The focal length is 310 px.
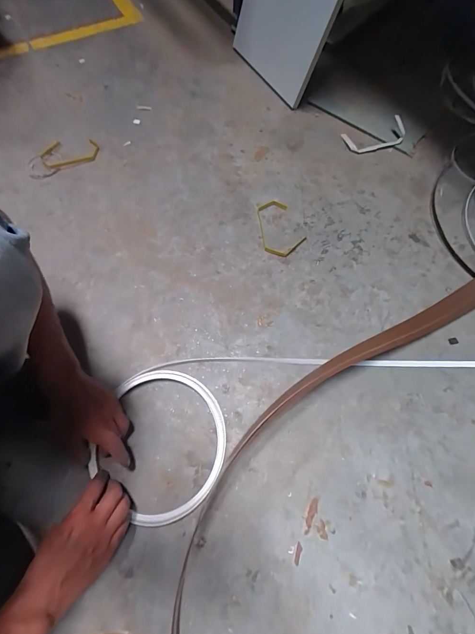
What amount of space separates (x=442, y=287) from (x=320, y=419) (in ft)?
1.249

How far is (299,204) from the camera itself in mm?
724

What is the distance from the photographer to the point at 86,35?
1039 mm

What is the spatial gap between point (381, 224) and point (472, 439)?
1.457 ft

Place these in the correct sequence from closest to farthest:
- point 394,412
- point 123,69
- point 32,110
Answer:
point 394,412
point 32,110
point 123,69

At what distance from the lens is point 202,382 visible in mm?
558

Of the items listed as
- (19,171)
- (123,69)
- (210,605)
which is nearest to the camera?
(210,605)

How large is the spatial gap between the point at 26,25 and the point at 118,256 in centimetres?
125.2

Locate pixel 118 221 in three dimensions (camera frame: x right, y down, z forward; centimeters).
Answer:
(-26.9, -21.7, 67.6)

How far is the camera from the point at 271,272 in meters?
0.648

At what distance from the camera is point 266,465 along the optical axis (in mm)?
517

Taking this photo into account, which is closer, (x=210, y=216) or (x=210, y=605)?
(x=210, y=605)

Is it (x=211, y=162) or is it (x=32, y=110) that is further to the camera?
(x=32, y=110)

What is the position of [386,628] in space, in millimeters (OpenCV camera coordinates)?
(194, 406, 455)

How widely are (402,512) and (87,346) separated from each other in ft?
1.893

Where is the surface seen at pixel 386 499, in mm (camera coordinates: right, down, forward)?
(225, 273, 509)

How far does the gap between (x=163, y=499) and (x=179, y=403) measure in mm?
140

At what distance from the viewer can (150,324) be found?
23.57 inches

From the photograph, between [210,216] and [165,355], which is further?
[210,216]

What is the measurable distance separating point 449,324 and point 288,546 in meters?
0.476

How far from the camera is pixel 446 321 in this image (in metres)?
0.617

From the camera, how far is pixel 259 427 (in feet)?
1.758

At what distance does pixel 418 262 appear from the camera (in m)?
0.671
